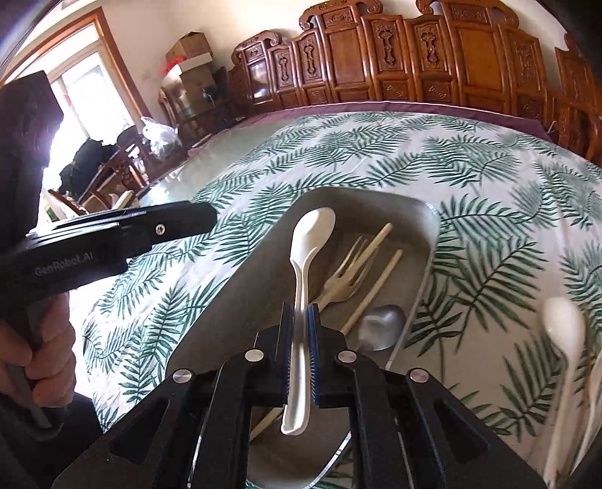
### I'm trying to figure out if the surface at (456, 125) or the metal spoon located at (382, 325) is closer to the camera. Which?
The metal spoon located at (382, 325)

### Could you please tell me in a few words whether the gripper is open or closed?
Closed, gripping an object

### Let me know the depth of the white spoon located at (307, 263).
14.2 cm

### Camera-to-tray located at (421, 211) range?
15.3 cm

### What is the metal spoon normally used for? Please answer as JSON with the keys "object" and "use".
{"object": "metal spoon", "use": "eating, scooping or stirring food"}

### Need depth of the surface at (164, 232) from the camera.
10.5 cm

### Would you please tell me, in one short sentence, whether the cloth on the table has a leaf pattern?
Yes, the cloth has a pattern of green leaves.

